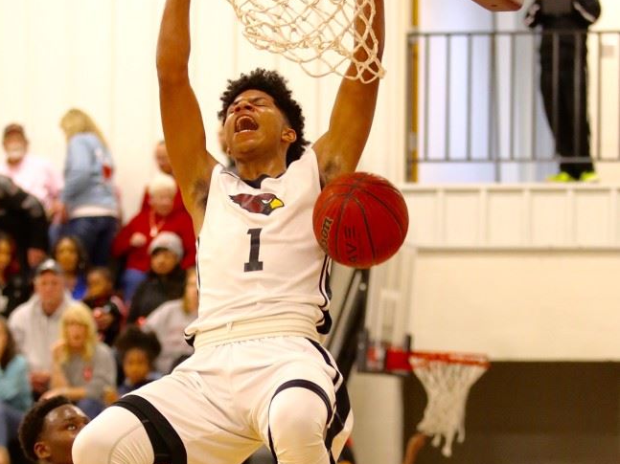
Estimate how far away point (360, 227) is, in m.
4.383
